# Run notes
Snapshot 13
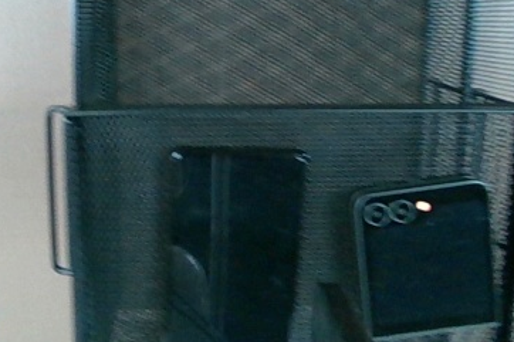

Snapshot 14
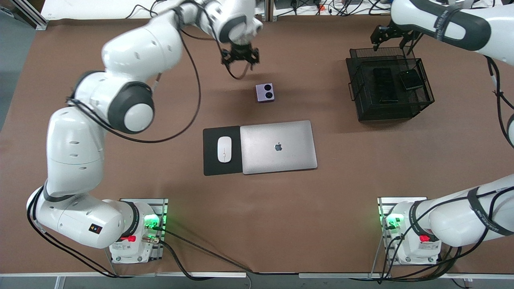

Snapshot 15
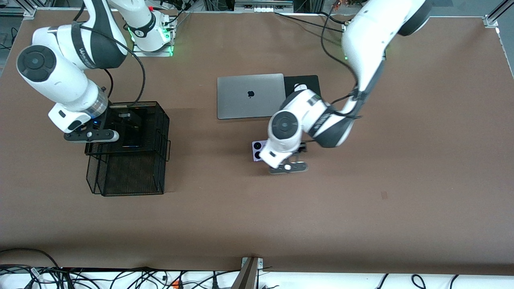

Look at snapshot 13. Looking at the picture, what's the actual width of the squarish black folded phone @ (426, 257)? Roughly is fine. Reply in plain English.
That'd be about 3 inches.

